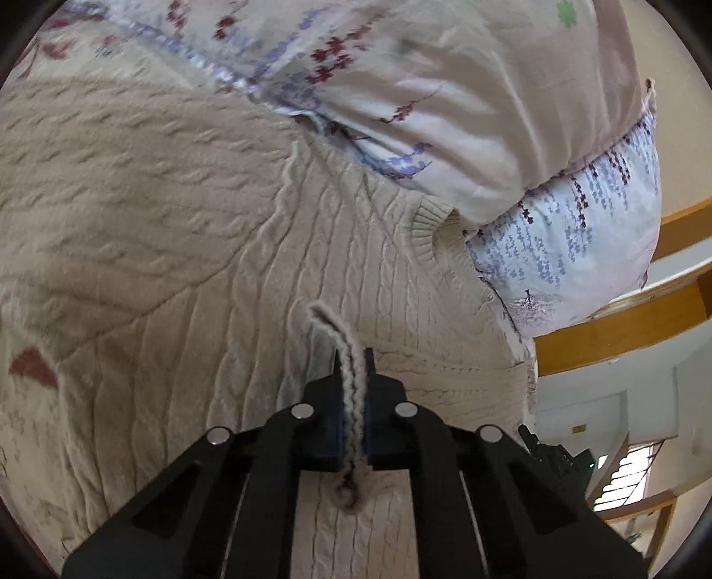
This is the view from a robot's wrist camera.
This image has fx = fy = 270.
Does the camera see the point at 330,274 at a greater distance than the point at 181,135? Yes.
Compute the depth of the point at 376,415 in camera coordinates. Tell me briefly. 3.2 inches or so.
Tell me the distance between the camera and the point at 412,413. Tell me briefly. 3.0 inches from the camera.
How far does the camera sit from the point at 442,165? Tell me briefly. Maybe 6.9 inches.
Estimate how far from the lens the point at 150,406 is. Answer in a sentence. The point at 150,406 sits about 2.5 inches away.
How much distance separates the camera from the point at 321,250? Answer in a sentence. It's 5.5 inches away.
